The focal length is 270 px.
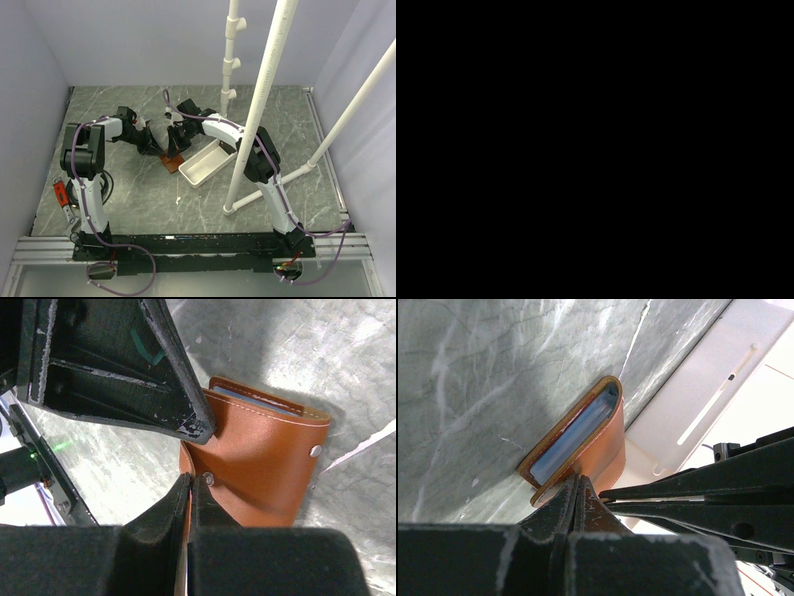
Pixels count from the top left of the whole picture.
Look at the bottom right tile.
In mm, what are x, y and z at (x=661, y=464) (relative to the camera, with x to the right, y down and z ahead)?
(59, 16, 241)

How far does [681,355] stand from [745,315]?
81mm

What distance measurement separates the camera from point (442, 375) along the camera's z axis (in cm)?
6.8

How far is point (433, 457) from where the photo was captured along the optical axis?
8.3 cm

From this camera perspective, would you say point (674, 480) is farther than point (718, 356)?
No

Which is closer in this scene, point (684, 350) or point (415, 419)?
point (415, 419)

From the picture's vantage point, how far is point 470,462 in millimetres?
100

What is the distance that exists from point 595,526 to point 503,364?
0.057 metres

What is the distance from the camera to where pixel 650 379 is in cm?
21.9

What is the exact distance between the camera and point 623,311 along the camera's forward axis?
0.120 metres

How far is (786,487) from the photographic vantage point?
0.389ft

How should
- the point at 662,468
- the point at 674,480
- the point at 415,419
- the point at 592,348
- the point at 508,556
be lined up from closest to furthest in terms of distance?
the point at 508,556
the point at 415,419
the point at 592,348
the point at 674,480
the point at 662,468

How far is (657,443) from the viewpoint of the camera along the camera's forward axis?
0.811 feet

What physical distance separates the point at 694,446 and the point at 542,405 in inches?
6.53

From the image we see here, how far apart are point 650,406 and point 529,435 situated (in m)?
0.165

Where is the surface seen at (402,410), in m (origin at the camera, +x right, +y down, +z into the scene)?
(-0.049, -0.009, 0.065)

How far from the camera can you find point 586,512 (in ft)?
0.298
